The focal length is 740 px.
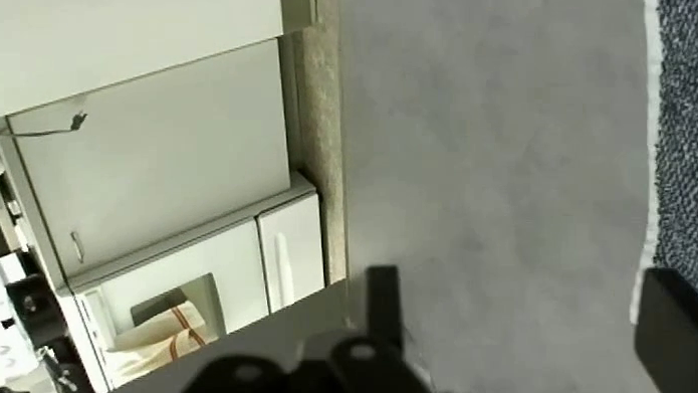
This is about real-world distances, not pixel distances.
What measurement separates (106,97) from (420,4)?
1.659 metres

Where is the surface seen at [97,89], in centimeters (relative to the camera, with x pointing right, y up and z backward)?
(-64.8, 27.5, -196.7)

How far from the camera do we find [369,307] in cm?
14.2

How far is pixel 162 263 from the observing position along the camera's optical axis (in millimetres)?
2311

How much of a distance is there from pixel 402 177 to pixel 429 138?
0.202 feet

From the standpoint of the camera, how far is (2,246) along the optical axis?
7.150 ft

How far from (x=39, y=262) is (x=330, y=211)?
931 mm

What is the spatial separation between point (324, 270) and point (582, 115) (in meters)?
2.402

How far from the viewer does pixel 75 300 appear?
2.203 meters

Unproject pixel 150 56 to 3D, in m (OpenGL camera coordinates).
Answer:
(-0.512, 0.360, -1.957)

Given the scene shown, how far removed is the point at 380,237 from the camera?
656 millimetres

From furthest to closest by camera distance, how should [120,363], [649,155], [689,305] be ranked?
[120,363] > [649,155] > [689,305]

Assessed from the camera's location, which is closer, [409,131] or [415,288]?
[409,131]

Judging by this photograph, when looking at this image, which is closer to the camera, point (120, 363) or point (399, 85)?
point (399, 85)

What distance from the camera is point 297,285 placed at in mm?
2722

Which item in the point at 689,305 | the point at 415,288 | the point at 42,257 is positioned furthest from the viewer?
the point at 42,257

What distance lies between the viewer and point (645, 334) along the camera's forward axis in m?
0.161

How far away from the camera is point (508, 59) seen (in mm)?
433

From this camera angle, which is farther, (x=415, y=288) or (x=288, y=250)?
(x=288, y=250)

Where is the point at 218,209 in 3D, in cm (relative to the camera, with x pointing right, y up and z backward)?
(-42.0, -4.4, -241.4)

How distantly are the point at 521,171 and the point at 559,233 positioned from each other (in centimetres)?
4.6

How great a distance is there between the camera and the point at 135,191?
2198 mm

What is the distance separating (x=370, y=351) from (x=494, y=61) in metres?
0.350
